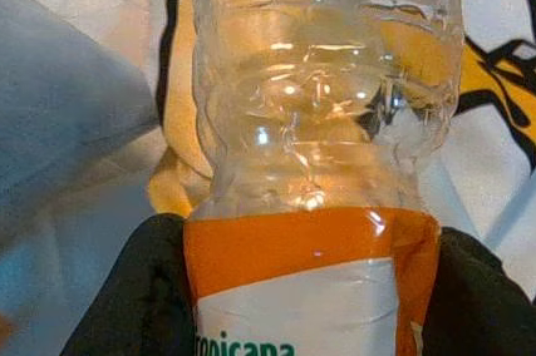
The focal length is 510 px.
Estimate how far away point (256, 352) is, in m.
0.070
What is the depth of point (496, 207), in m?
0.169
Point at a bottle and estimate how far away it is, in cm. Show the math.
Position in the image: (328, 4)
Endpoints: (205, 201), (420, 209)
Apparent span = √((420 − 205)² + (209 − 201)²) = 215 px
Actual span ≈ 3.4 cm
Distance = focal length × actual span ÷ apparent span = 510 × 3.4 ÷ 215 = 8.1 cm
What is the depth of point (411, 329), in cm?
7.5
